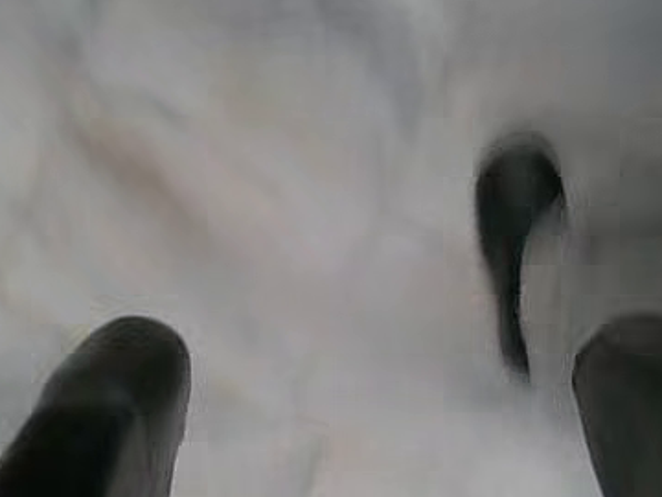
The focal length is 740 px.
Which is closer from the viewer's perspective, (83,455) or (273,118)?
(83,455)

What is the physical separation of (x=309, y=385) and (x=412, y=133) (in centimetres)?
20.0

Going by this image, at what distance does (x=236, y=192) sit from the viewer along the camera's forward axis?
21.48 inches

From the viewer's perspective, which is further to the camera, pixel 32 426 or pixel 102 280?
pixel 102 280

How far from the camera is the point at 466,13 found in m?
0.519

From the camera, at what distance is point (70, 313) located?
56.3cm

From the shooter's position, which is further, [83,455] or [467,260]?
[467,260]

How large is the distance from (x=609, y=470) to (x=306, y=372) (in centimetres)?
47.2

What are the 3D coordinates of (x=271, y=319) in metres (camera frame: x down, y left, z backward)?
(0.054, 0.044, -0.554)

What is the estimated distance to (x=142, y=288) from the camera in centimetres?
55.9

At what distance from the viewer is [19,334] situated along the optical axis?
565 mm

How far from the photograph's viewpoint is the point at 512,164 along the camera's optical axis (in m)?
0.522

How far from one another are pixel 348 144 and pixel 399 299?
11.7cm

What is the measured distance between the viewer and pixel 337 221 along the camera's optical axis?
1.778ft

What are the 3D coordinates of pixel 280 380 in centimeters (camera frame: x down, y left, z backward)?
(10.1, 3.8, -56.0)

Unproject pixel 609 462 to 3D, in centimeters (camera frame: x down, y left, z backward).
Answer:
(2.8, -3.6, -9.3)

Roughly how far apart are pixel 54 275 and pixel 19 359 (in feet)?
0.239

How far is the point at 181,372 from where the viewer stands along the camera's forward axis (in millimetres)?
100

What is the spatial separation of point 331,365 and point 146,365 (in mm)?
477

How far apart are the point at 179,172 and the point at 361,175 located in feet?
0.434

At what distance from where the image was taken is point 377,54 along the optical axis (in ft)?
1.728
